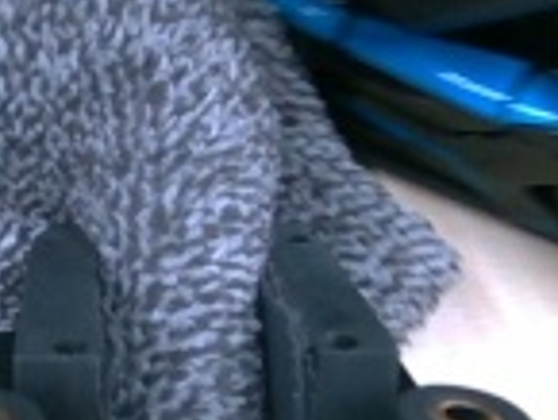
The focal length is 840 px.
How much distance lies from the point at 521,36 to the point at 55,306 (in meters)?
0.08

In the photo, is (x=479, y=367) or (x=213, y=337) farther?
(x=479, y=367)

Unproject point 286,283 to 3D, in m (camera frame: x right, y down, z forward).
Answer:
(0.000, 0.007, 0.087)

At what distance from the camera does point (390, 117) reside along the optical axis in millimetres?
120

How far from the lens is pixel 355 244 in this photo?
0.10 m

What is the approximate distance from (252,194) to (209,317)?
15 millimetres

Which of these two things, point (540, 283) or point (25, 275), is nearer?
point (25, 275)

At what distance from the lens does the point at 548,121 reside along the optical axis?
0.401 ft

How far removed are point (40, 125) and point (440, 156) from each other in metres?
0.06

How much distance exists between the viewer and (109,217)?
0.297 feet

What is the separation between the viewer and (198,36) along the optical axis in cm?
9.4

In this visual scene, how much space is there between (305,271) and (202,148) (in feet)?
0.06

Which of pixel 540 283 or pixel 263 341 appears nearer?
pixel 263 341

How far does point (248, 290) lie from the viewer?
88 millimetres

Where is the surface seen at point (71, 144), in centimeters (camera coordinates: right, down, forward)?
(-2.3, -0.7, 9.2)

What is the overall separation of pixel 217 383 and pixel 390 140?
0.189 feet

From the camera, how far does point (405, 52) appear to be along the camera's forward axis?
122 mm

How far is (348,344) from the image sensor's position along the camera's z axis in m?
0.08

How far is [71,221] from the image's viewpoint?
0.09 meters

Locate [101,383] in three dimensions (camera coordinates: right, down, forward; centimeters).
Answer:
(-1.6, 1.6, 7.5)

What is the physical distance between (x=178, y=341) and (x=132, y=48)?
33 mm
